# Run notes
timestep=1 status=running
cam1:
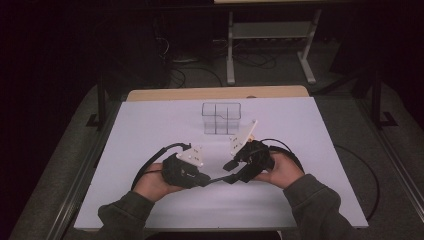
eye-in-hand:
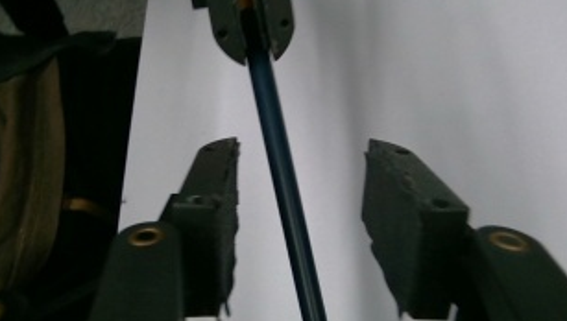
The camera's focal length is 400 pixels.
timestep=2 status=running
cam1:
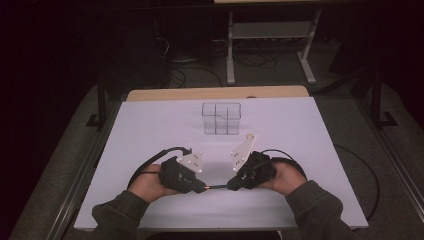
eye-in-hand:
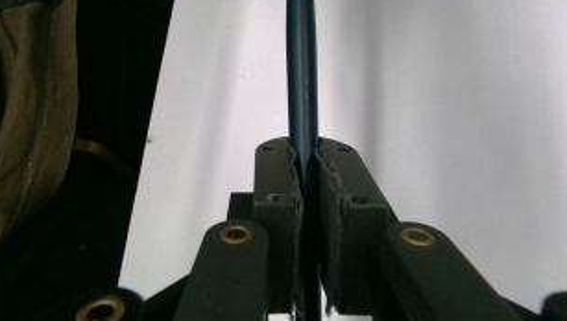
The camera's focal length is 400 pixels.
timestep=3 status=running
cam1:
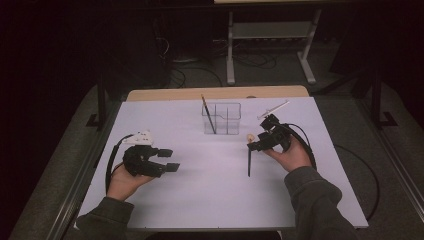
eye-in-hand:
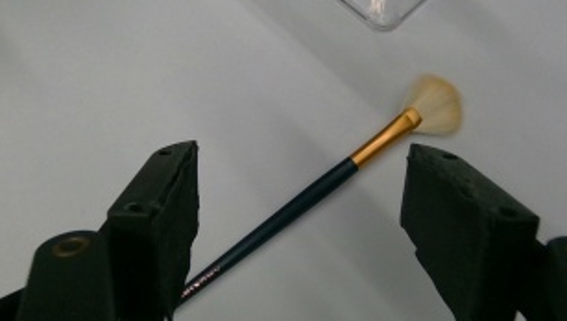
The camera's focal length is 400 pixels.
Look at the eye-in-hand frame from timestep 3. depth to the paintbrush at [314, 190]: 0.172 m
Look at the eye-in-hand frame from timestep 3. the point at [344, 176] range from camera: 0.172 m
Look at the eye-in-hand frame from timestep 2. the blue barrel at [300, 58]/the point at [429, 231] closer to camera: the point at [429, 231]
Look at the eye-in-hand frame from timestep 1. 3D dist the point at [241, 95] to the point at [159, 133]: 0.053 m
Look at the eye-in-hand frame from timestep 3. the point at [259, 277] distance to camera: 0.170 m
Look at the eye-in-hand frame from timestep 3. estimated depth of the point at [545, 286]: 0.066 m
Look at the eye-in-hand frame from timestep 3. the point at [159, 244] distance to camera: 0.070 m
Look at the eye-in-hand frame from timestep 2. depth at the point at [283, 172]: 0.088 m
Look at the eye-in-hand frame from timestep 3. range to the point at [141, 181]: 0.079 m
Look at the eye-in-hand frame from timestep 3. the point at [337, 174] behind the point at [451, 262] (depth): 0.091 m
